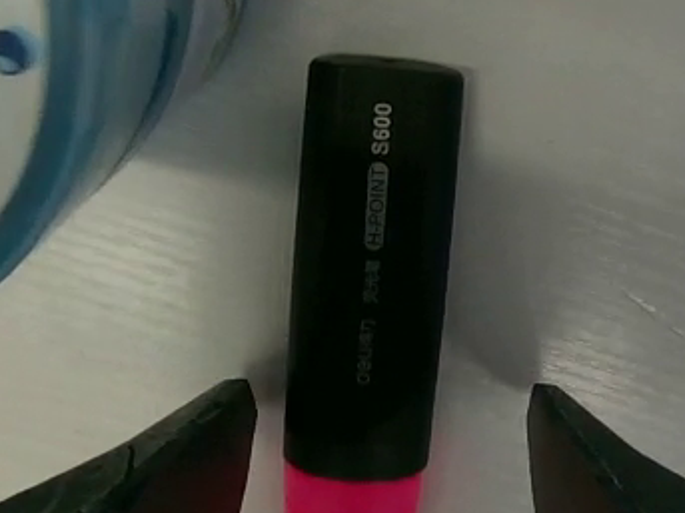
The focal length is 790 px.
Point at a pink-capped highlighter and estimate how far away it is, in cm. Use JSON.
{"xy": [384, 116], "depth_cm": 11.7}
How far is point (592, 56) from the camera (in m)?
0.125
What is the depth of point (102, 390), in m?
0.151
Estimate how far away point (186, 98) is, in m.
0.121
